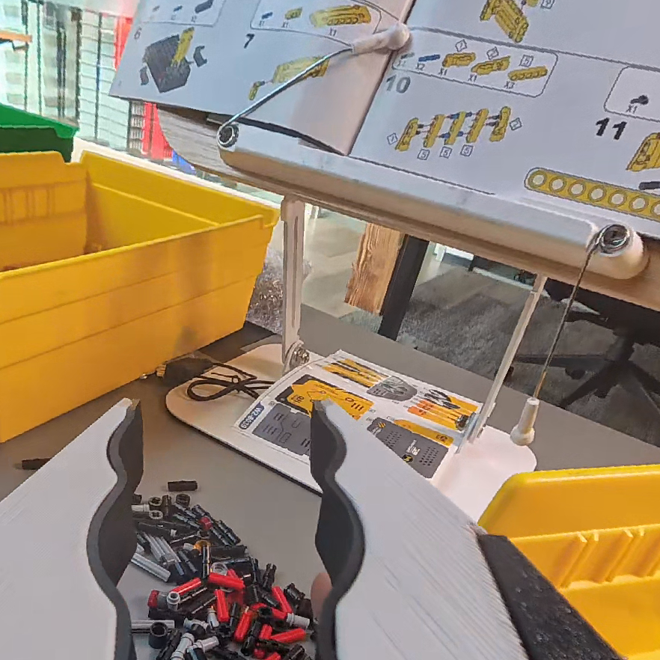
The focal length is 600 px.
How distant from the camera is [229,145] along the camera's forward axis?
1.116 feet

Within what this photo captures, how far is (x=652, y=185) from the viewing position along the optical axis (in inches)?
11.32

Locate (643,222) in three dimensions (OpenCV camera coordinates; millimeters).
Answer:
(122, -38, 285)

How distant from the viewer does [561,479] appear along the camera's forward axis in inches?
8.41

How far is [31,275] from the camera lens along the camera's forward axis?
0.926ft

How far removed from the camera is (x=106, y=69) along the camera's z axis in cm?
532.0

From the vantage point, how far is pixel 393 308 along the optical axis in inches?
87.42

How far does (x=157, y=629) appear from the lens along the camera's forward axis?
21.6cm

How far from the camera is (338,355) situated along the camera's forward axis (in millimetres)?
533

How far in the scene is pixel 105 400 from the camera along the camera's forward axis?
379 millimetres

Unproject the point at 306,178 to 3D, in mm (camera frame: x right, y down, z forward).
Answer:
(-16, -71, 330)
